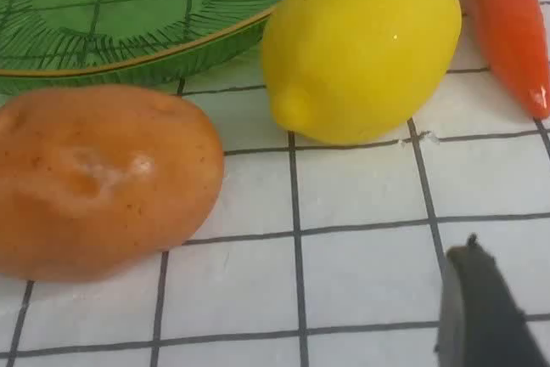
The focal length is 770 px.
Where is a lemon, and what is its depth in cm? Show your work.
Position in the image: (366, 23)
Edge pixels: (262, 69), (460, 27)
Span in the image = sqrt((460 - 262)**2 + (69 - 27)**2) = 202 px
True span ~ 7.6 cm
Depth = focal length * true span / span in the image = 770 * 7.6 / 202 = 29.0 cm
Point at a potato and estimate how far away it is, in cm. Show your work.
Position in the image: (83, 173)
Edge pixels: (78, 88), (89, 281)
Span in the image = sqrt((89 - 78)**2 + (281 - 88)**2) = 193 px
True span ~ 6.3 cm
Depth = focal length * true span / span in the image = 770 * 6.3 / 193 = 25.1 cm
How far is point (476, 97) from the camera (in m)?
0.314
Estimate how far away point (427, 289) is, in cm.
25.2
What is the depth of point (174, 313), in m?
0.258
